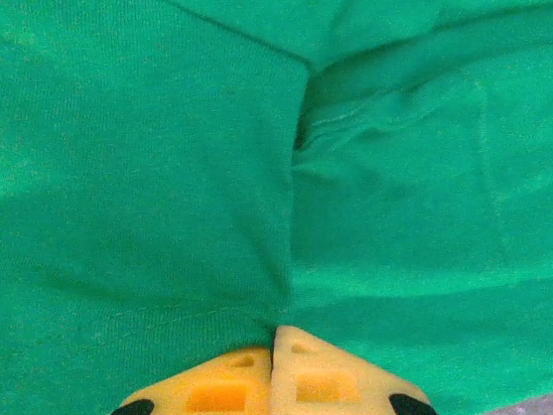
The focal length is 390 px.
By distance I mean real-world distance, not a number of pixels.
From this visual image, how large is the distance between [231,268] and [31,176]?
63 mm

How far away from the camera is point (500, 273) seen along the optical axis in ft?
0.437

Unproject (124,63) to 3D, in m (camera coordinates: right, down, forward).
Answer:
(-0.043, -0.041, 0.109)

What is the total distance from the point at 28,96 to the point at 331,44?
0.293ft

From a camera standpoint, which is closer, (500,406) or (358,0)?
(358,0)

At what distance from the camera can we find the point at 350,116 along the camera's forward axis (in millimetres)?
115

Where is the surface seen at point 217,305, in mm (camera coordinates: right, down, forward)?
(-17, 28, 112)

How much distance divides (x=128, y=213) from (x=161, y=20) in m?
0.055

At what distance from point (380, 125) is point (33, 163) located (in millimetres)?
102

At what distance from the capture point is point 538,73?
13.0 centimetres

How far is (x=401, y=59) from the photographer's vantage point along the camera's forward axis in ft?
0.396

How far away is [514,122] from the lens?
0.133m

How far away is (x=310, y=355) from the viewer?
0.275 feet

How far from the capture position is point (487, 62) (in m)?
0.124

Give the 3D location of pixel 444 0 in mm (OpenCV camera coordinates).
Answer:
(52, -64, 120)

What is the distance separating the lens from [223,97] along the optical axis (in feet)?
0.375

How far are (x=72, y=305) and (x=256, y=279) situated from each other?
5.3cm

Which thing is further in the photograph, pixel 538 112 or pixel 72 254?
pixel 538 112

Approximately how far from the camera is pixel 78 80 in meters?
0.109

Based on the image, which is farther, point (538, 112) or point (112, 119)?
point (538, 112)
